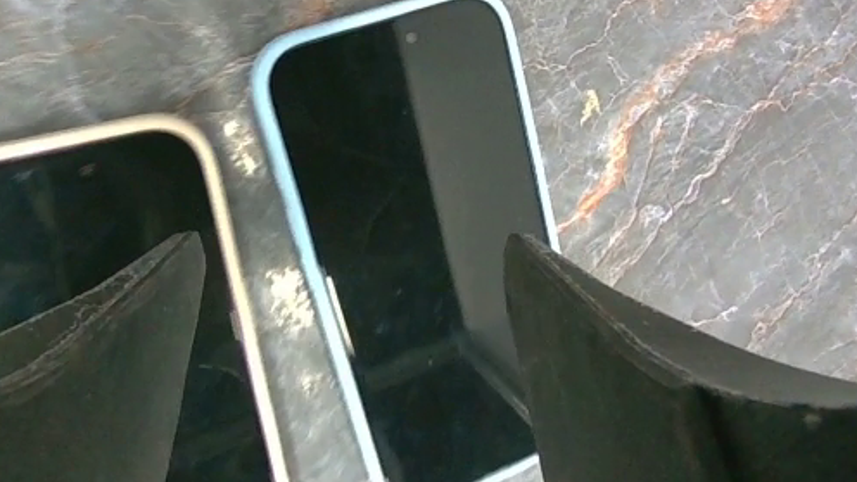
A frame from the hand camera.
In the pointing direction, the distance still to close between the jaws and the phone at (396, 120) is 1.8 in.
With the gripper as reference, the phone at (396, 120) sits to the right.
